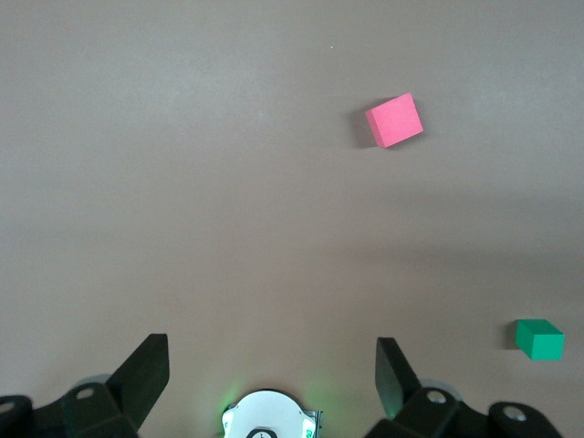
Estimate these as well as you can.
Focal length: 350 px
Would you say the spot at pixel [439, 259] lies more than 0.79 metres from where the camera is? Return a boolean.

False

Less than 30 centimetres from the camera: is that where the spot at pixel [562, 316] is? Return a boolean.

False

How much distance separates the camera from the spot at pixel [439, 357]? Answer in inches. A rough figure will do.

Its depth is about 26 inches.

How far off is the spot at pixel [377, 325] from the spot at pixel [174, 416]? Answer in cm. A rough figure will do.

My estimate is 46 centimetres.

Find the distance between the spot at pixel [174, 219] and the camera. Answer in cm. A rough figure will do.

Maybe 63 centimetres.

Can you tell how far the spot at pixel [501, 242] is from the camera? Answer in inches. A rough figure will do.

Maybe 24 inches.

